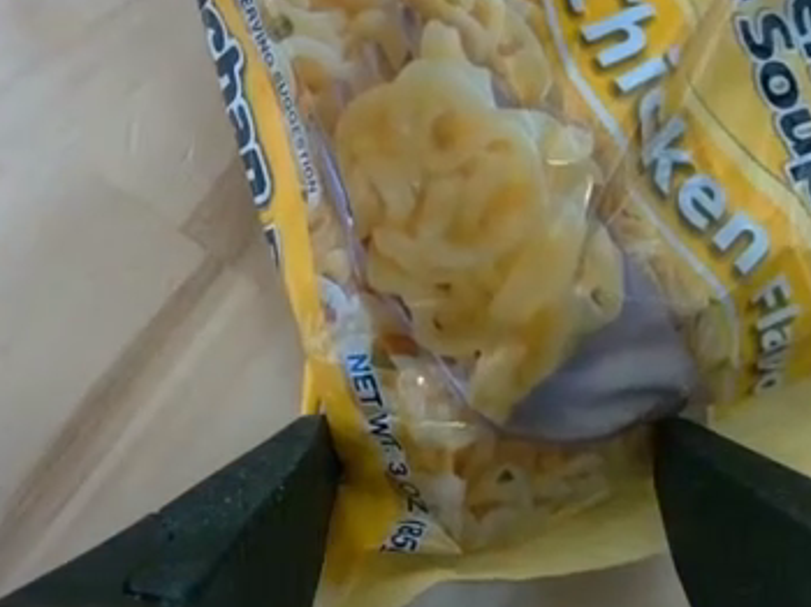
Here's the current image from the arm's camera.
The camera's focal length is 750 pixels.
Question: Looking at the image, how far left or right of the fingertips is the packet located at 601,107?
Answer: right 1 cm

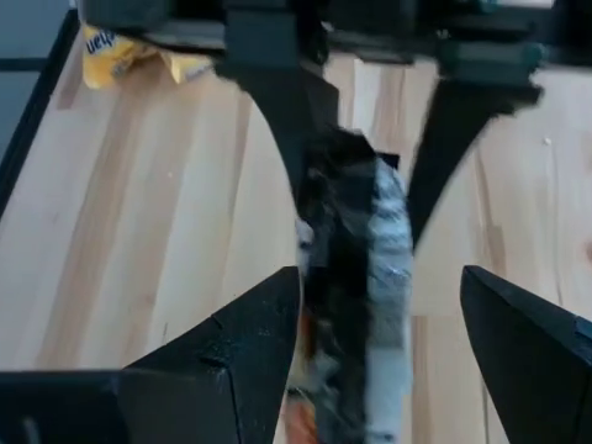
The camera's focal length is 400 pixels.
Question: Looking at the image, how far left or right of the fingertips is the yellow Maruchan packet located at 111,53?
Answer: left 21 cm

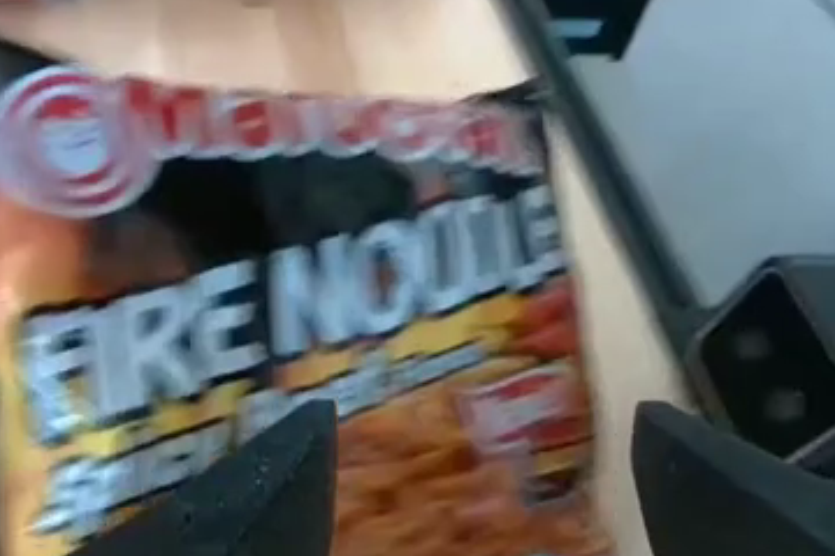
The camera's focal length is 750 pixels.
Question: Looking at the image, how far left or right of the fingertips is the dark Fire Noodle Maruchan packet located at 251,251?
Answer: left 4 cm

